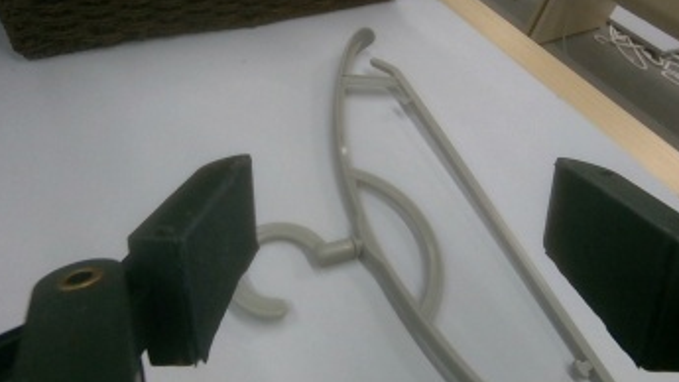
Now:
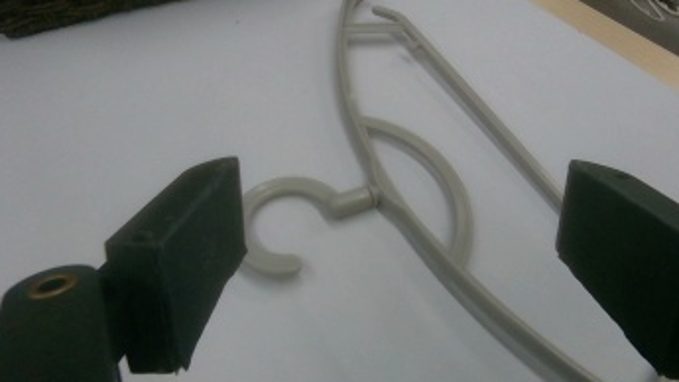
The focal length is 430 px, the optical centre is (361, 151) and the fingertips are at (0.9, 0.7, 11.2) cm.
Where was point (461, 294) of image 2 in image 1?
[426, 347]
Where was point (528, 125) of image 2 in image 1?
[503, 188]
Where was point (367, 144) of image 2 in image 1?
[354, 196]
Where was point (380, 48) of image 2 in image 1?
[375, 99]
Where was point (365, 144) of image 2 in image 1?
[352, 196]
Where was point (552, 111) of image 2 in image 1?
[525, 176]
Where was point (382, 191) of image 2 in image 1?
[365, 243]
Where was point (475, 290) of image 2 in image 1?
[438, 344]
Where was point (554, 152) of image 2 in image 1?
[523, 217]
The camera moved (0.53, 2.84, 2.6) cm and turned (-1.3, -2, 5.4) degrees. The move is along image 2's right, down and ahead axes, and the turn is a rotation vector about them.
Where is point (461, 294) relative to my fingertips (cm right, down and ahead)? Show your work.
Same point in image 1: (426, 347)
Lens distortion: small
Without the rotation = (426, 347) rotated by (1.3, 2, -5.4) degrees = (458, 329)
Shift in y = 329 - 294 = 35 px
Pixels from centre = 329 - 151 = 178 px
Depth = (focal length × move down - pixels from centre × move ahead) / shift = (430 × 2.84 - 178 × 2.6) / 35 = (1221.2 - 462.8) / 35 = 758.4 / 35 = 21.7 cm
Right of the camera = (x - centre x) × depth / focal length = (461 - 361) × 21.7 / 430 = 5.0 cm
Down from the camera = (y - centre y) × depth / focal length = (294 - 151) × 21.7 / 430 = 7.2 cm
From the fingertips = (right, down, depth) - fingertips = (5.0, 7.2, 21.7) - (0.9, 0.7, 11.2) = (4.1, 6.5, 10.5) cm
If I closed now, would that point be between the fingertips? no
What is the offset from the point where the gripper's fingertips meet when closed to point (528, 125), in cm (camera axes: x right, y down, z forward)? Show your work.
Same point in image 1: (503, 188)
Lens distortion: small
Without the rotation = (503, 188) rotated by (1.3, 2, -5.4) degrees = (522, 164)
Shift in y = 164 - 125 = 39 px
Pixels from centre = 164 - 151 = 13 px
Depth = (focal length × move down - pixels from centre × move ahead) / shift = (430 × 2.84 - 13 × 2.6) / 39 = (1221.2 - 33.8) / 39 = 1187.4 / 39 = 30.4 cm
Right of the camera = (x - centre x) × depth / focal length = (528 - 361) × 30.4 / 430 = 11.8 cm
Down from the camera = (y - centre y) × depth / focal length = (125 - 151) × 30.4 / 430 = -1.8 cm
From the fingertips = (right, down, depth) - fingertips = (11.8, -1.8, 30.4) - (0.9, 0.7, 11.2) = (10.9, -2.5, 19.2) cm
If I closed now, would that point be between the fingertips? no
